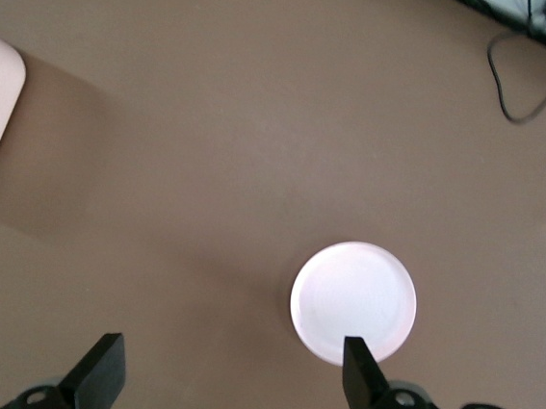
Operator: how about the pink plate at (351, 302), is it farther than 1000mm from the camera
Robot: No
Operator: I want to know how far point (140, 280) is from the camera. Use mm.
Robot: 574mm
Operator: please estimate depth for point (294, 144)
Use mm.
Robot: 569mm
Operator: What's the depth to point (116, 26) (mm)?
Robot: 572mm
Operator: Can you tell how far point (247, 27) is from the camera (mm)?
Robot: 569mm
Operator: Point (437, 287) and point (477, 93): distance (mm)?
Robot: 297mm
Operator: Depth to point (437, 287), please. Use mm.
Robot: 567mm
